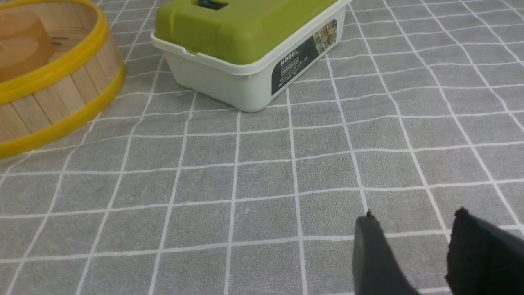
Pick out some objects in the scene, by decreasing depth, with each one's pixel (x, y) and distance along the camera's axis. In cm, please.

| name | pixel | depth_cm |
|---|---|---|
| brown round object | [21, 24] | 39.5 |
| brown round object | [19, 56] | 36.4 |
| round wooden basket | [86, 71] | 35.5 |
| green and white plastic box | [242, 54] | 30.6 |

